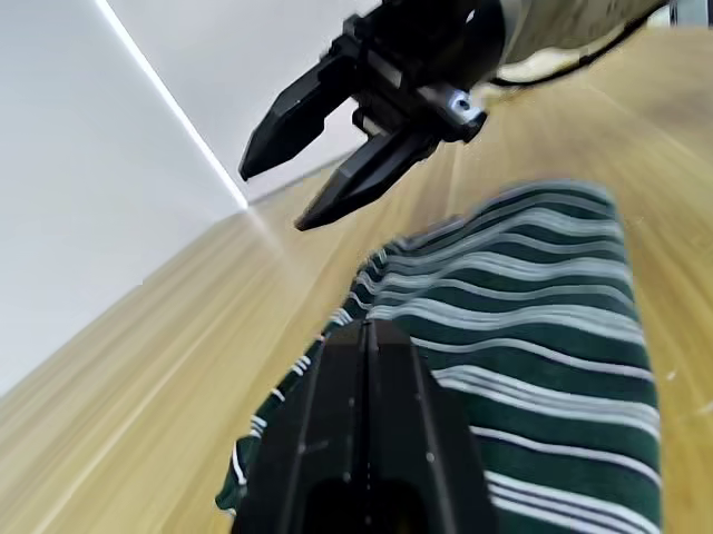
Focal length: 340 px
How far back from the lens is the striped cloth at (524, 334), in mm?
148 mm from the camera.
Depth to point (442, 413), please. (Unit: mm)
Its depth is about 63 mm.
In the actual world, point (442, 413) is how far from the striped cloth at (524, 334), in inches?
About 4.0 in, straight-line.
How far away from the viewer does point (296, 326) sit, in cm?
Its depth is about 27.2 cm.
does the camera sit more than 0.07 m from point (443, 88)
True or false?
True.
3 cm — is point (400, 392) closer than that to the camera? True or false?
False.
